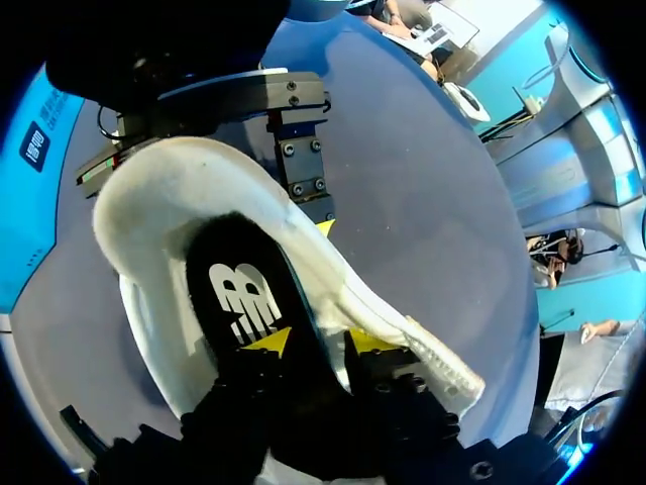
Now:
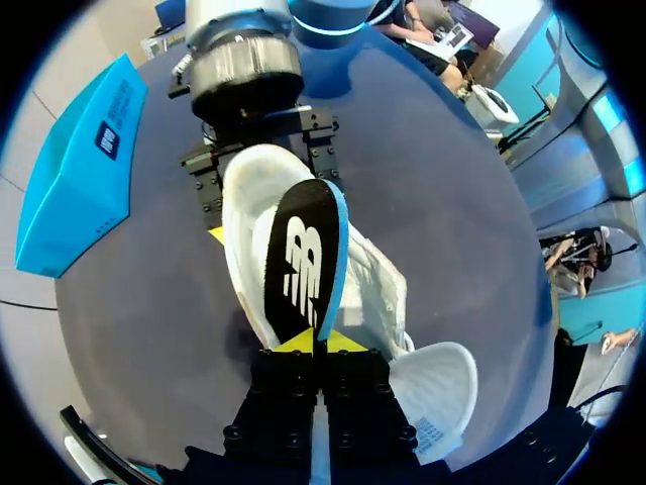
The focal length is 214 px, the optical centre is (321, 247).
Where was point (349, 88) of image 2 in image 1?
[327, 72]
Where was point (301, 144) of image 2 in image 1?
[264, 136]
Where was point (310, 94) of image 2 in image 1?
hidden
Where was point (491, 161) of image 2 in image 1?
[482, 167]
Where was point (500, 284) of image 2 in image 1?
[493, 306]
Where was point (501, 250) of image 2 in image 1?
[494, 268]
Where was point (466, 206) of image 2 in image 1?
[463, 222]
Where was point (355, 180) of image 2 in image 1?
[336, 191]
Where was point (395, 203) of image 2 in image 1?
[387, 223]
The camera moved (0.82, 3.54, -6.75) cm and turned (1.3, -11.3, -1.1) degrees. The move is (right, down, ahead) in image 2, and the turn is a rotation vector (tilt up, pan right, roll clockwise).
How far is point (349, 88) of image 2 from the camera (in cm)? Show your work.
Same point in image 1: (327, 72)
Lens distortion: too large to triangulate
Depth by eye ≈ 27.8 cm
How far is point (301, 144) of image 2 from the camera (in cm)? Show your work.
Same point in image 1: (264, 136)
Lens distortion: too large to triangulate
Depth by eye ≈ 24.6 cm
